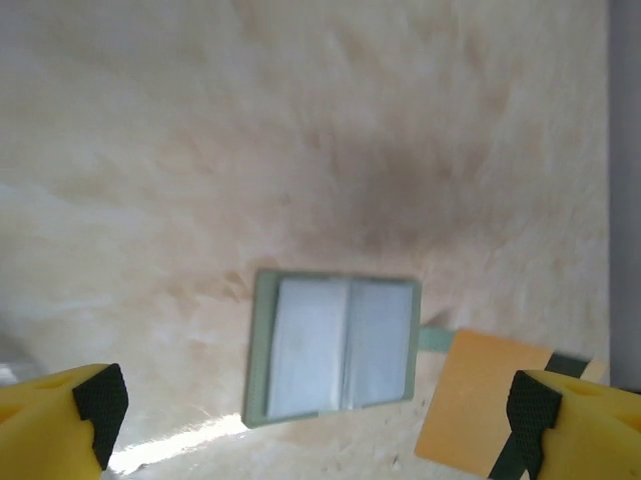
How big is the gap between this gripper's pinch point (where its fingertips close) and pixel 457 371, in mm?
99

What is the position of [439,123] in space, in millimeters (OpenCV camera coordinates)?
(118, -113, 368)

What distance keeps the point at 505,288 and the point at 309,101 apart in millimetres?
302

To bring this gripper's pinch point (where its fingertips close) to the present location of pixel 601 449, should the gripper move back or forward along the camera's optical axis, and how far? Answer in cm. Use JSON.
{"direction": "back", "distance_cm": 2.8}

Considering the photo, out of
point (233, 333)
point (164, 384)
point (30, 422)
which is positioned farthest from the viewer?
point (233, 333)

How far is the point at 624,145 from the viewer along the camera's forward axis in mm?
599

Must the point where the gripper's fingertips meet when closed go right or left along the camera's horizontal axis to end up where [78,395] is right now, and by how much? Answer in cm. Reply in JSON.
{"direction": "left", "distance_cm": 4.7}

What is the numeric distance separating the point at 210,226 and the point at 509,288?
346 millimetres

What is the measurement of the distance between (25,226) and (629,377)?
782 mm

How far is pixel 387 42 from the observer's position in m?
0.330

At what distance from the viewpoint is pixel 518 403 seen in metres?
0.091

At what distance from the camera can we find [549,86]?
1.594ft

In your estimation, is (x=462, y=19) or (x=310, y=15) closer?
(x=310, y=15)

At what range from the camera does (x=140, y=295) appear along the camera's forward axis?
8.83 inches

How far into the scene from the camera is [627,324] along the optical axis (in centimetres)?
60.2

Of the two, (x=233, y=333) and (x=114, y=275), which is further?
(x=233, y=333)

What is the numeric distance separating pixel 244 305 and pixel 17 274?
0.407 ft

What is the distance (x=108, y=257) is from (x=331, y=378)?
17.4 cm

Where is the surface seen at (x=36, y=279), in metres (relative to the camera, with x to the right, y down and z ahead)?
(-0.140, 0.018, 0.197)

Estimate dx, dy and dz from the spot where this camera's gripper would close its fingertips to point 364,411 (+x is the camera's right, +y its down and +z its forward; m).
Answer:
(0.040, 0.102, 0.225)

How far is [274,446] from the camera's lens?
0.896ft

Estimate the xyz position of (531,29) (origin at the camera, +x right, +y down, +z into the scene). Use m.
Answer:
(0.258, -0.254, 0.461)

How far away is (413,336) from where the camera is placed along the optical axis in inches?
13.69

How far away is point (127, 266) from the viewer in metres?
0.220

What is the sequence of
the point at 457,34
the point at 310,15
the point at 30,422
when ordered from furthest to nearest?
1. the point at 457,34
2. the point at 310,15
3. the point at 30,422

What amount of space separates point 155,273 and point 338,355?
145 mm

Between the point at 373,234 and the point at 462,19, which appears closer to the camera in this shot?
the point at 373,234
